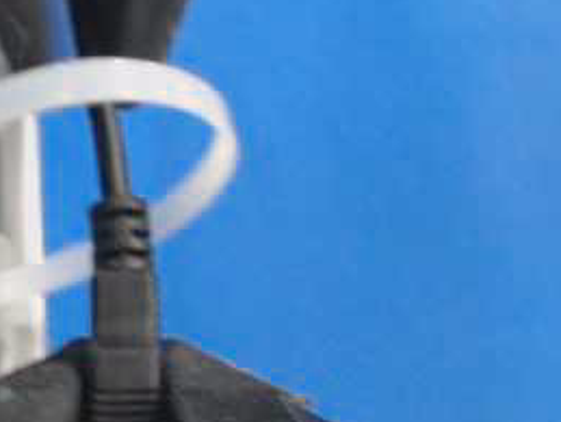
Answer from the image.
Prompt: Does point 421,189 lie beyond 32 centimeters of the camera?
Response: nope

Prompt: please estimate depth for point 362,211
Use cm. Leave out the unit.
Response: 23.6

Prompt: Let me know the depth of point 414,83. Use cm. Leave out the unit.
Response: 25.0

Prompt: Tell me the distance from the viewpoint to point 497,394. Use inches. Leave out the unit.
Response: 8.8

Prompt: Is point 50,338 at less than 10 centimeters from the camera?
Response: nope

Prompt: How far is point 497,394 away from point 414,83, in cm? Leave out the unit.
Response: 5.9

